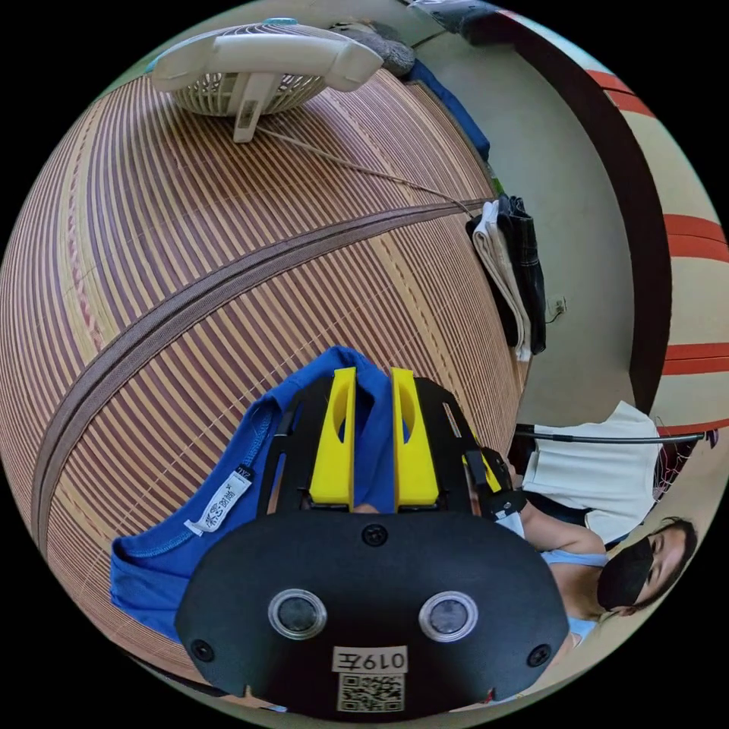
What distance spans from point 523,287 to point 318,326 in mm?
793

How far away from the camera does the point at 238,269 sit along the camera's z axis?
231mm

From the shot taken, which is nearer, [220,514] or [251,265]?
[220,514]

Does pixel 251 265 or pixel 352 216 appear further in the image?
pixel 352 216

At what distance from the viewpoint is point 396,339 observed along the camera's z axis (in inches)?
15.81

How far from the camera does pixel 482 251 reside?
0.647m

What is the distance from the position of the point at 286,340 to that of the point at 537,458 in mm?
1799

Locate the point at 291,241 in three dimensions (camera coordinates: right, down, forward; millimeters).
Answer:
(-114, -193, 276)

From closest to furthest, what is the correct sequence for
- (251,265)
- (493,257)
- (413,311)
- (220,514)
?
1. (220,514)
2. (251,265)
3. (413,311)
4. (493,257)

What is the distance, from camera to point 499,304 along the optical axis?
778mm

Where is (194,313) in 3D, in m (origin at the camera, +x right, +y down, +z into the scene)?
(-0.205, -0.068, 0.199)

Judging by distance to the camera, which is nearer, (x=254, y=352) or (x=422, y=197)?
(x=254, y=352)

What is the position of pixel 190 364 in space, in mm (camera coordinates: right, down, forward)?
(-205, -8, 198)

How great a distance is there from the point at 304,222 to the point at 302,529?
0.380m

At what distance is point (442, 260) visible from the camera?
519 millimetres

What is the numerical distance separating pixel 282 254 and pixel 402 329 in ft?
0.829

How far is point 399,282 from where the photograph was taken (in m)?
0.413

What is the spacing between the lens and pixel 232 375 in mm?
230

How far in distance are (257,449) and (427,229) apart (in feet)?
1.994

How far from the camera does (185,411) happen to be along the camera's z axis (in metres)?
0.191

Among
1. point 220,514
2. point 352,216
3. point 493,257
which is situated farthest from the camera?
point 493,257

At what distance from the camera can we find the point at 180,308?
18.7 centimetres

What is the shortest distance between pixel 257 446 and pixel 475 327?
669 millimetres
